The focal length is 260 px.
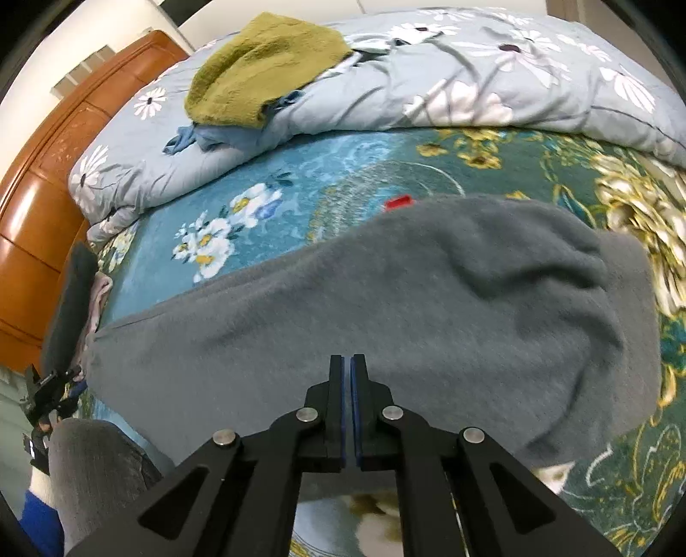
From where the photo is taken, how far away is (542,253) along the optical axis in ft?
0.333

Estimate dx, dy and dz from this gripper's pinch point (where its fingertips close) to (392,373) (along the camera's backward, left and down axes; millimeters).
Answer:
(-13, -27, 8)

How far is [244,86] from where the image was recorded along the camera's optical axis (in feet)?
0.880

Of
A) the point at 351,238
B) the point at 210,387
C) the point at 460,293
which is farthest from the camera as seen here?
the point at 210,387

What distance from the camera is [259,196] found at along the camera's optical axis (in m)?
0.317

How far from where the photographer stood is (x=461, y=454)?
0.201 feet

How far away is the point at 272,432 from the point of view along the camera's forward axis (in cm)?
6.9

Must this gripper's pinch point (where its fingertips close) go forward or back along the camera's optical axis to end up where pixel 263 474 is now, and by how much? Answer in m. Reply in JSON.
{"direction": "back", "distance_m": 0.076}

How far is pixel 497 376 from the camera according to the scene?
4.55 inches

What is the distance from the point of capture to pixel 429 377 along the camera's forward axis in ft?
0.434

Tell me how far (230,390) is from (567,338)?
0.223m

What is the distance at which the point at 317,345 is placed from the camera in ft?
0.564

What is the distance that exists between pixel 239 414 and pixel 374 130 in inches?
12.99

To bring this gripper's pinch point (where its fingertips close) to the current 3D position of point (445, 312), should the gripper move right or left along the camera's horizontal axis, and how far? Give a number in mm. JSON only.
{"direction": "right", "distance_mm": 57}

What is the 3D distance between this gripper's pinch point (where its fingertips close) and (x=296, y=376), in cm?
5.4

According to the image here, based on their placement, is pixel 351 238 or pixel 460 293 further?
pixel 351 238

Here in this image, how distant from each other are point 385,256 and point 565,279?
0.344 feet

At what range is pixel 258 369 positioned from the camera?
0.180 m

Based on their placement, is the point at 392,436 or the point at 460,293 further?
the point at 460,293

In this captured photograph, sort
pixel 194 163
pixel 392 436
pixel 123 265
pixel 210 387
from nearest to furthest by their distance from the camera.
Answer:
pixel 392 436 → pixel 210 387 → pixel 194 163 → pixel 123 265

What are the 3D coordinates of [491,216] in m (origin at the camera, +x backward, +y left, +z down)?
(-0.118, -0.078, -0.041)

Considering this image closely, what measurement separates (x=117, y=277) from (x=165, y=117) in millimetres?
548

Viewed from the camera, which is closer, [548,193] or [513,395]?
[513,395]

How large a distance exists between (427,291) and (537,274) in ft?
0.211

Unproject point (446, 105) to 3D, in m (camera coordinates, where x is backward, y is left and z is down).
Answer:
(-0.221, -0.116, -0.211)

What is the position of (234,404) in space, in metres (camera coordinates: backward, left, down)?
(-0.171, 0.080, 0.081)

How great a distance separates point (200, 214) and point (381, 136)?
30.4 centimetres
